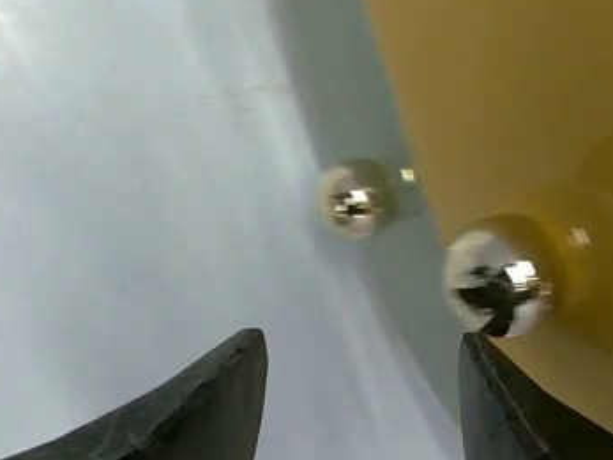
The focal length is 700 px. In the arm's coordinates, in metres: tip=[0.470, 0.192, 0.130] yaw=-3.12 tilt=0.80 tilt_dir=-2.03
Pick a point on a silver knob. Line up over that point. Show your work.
Silver knob: pixel (500, 282)
Where the gripper would land: (241, 261)
Error right in the picture ≈ 0.014 m
Error up in the picture ≈ 0.020 m, ignoring height (the point only appears below the landing spot because of the viewpoint)
Picture right, in the arm's axes = (cos(yaw), sin(yaw)) = (cos(-3.12), sin(-3.12)) = (-1.000, -0.022)
Picture up, in the arm's axes = (-sin(yaw), cos(yaw)) = (0.022, -1.000)
Move = error right · picture right + error up · picture up = 0.014 · (-1.000, -0.022) + 0.020 · (0.022, -1.000) = (-0.014, -0.020) m
Target = tip + move = (0.470, 0.192) + (-0.014, -0.020) = (0.456, 0.172) m
Distance to move = √((-0.014)² + (-0.020)²) = 0.024 m
Lined up before moving (within 0.02 m)? 0.024 ≥ 0.02, so no
